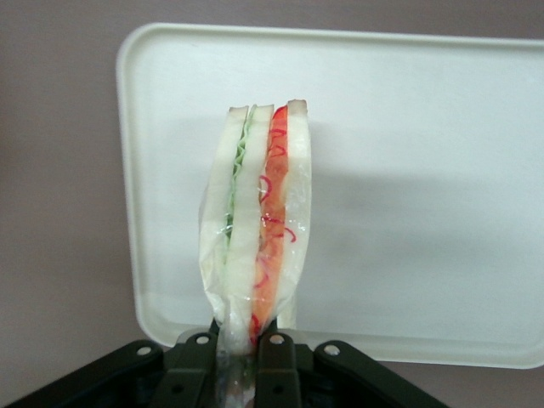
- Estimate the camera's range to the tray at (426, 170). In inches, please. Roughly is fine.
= 10
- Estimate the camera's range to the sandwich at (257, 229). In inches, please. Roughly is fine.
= 6
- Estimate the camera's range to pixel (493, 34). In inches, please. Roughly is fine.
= 9
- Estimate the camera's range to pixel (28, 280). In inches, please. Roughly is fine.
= 12
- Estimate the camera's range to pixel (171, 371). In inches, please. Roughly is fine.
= 4
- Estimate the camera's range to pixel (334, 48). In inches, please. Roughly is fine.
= 9
